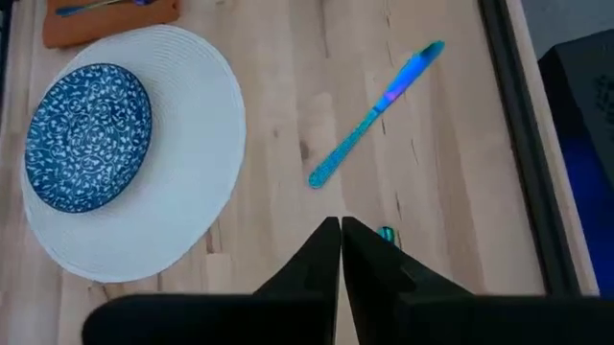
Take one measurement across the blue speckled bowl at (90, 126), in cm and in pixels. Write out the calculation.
Real size ≈ 21.4 cm
Opposite edges: (53, 207), (123, 68)
Size in the image = √((123 − 53)² + (207 − 68)²) = 156 px
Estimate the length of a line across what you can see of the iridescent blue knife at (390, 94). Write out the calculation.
Real size ≈ 22.6 cm
Opposite edges: (310, 185), (438, 41)
Size in the image = √((438 − 310)² + (185 − 41)²) = 193 px
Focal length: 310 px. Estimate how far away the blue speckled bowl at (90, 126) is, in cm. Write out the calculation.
Depth = focal length × real size ÷ size in the image = 310 × 21.4 ÷ 156 = 42.5 cm
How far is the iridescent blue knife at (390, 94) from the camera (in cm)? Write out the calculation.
Depth = focal length × real size ÷ size in the image = 310 × 22.6 ÷ 193 = 36.3 cm
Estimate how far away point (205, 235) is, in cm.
38.7
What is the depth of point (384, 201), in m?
0.34
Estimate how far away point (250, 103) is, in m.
0.40
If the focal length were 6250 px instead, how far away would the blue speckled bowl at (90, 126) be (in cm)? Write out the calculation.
Depth = focal length × real size ÷ size in the image = 6250 × 21.4 ÷ 156 = 857.4 cm
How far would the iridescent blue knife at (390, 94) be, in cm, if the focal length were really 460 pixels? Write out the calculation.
Depth = focal length × real size ÷ size in the image = 460 × 22.6 ÷ 193 = 53.9 cm
